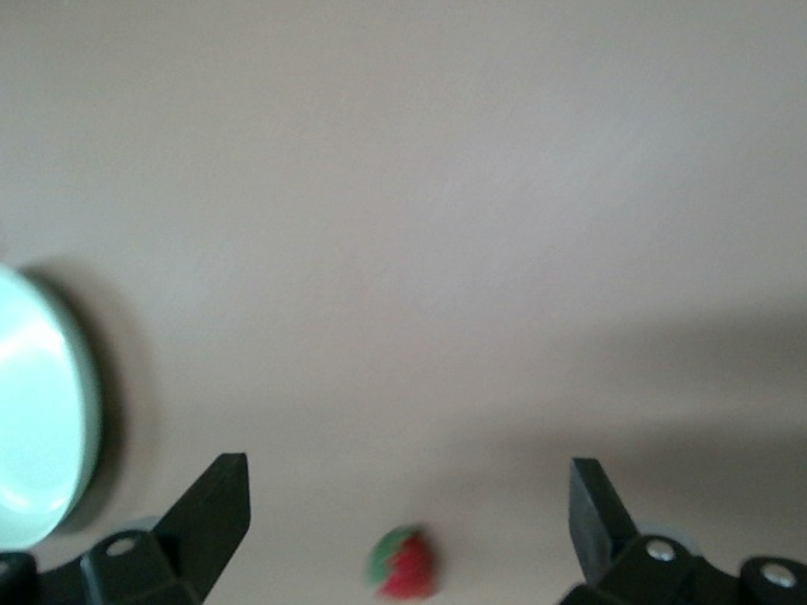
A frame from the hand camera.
How far apart sideways are the gripper tips and the mint-green plate at (40, 422), and in what direction?
(A) 27.9 cm left
(B) 27.9 cm right
(A)
Measured only along the gripper's pointing direction, how far away from the fingertips is the mint-green plate at (40, 422)?
(A) 21.6 cm
(B) 11.7 cm
(A)
